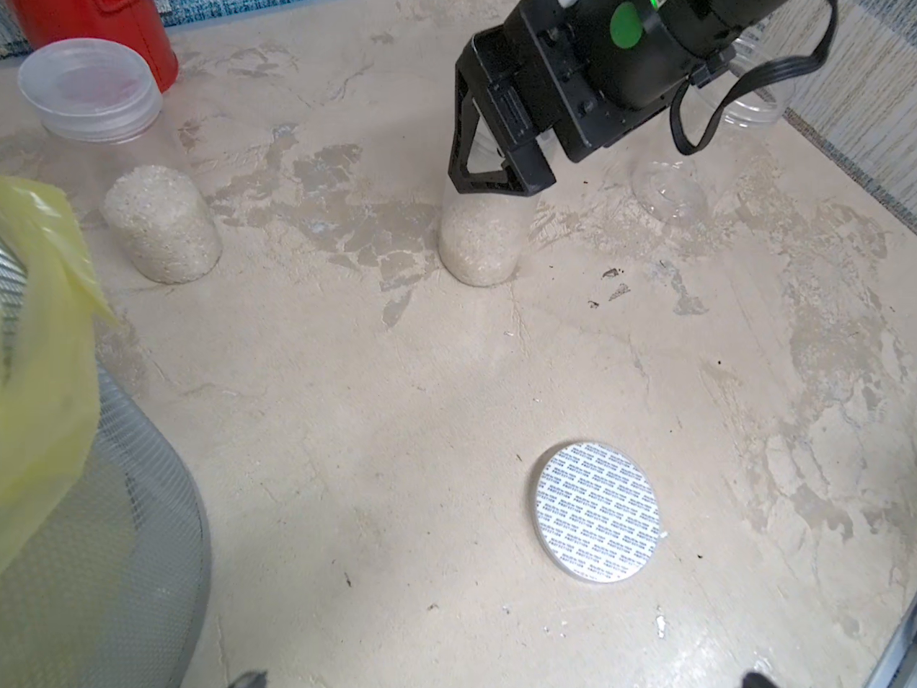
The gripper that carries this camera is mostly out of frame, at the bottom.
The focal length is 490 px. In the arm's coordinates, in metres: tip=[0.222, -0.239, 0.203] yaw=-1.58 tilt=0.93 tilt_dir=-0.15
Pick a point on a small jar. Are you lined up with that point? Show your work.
Small jar: pixel (117, 115)
Where the gripper would land if lowered straight down: (443, 641)
Offset right in the image ≈ -0.195 m
Offset up in the image ≈ 0.239 m
Image right, in the arm's axes = (cos(yaw), sin(yaw)) = (cos(-1.58), sin(-1.58)) = (-0.009, -1.000)
Image up, in the arm's axes = (-sin(yaw), cos(yaw)) = (1.000, -0.009)
Move = offset right × image right + offset up × image up = -0.195 × (-0.009, -1.000) + 0.239 × (1.000, -0.009) = (0.241, 0.193) m
New position = tip + move = (0.222, -0.239) + (0.241, 0.193) = (0.463, -0.046) m
Distance to move = √(0.241² + 0.193²) = 0.309 m
Lined up (within 0.02 m)? 0.309 ≥ 0.02, so no
